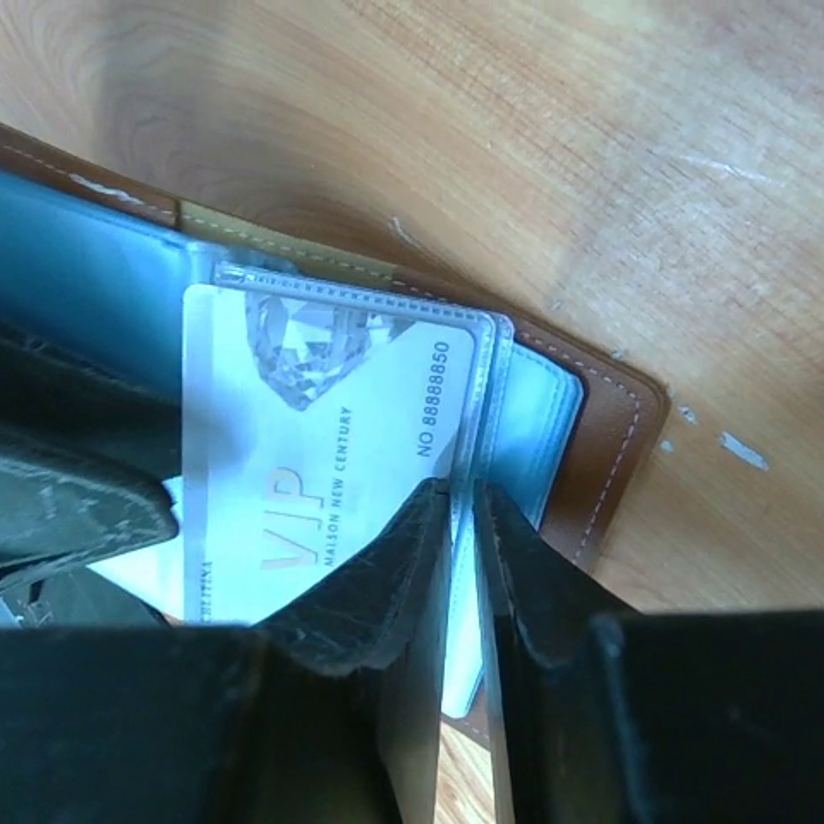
<question>How far would my fingertips travel in a straight line to get to the pale silvery credit card at (x=301, y=430)? Use cm. Round it.</question>
<answer>About 3 cm.</answer>
